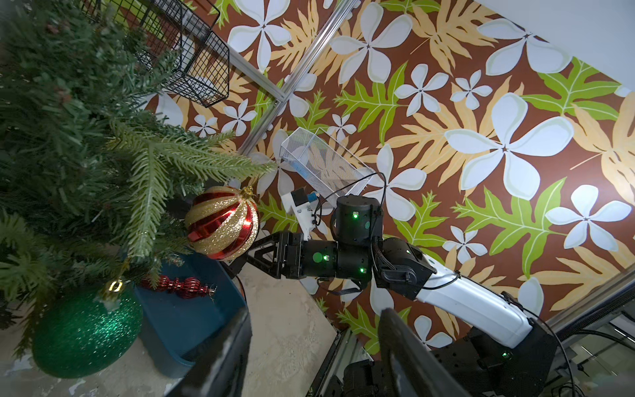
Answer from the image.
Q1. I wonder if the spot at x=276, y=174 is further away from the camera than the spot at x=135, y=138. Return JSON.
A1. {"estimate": true}

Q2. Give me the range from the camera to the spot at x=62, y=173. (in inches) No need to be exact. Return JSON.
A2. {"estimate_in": 6}

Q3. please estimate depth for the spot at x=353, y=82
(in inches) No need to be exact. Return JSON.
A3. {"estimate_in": 30}

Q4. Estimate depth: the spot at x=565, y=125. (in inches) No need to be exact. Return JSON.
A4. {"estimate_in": 22}

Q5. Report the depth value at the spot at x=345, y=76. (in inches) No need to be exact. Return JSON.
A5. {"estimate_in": 31}

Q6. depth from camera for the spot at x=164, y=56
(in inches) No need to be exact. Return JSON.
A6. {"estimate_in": 8}

